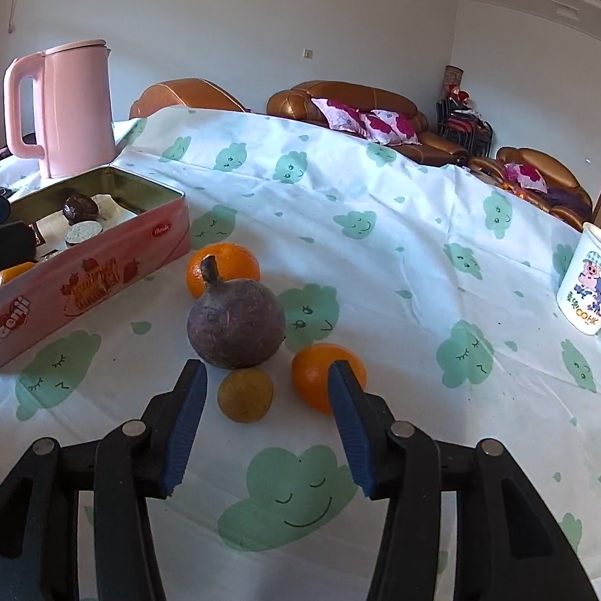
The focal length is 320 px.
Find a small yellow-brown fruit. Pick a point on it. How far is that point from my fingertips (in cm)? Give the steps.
Where the fingertips would meet: pixel (267, 373), depth ≈ 12.9 cm
Small yellow-brown fruit: pixel (245, 395), depth ≈ 13.8 cm
Ahead = object depth - fingertip depth = 13.8 - 12.9 = 0.9 cm
Right of the fingertips ≈ -1.0 cm
Down from the fingertips ≈ 1.3 cm
Distance = √(ahead² + right² + down²) = √(0.9² + (-1.0)² + 1.3²) = 1.9 cm
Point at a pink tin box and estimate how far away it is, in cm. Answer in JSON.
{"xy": [92, 287], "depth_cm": 19.1}
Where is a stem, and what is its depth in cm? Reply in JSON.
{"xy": [211, 269], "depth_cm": 14.8}
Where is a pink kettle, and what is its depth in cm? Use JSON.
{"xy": [71, 106], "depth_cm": 34.8}
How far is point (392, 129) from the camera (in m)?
2.493
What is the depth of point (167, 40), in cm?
176.2
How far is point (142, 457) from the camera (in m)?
0.065
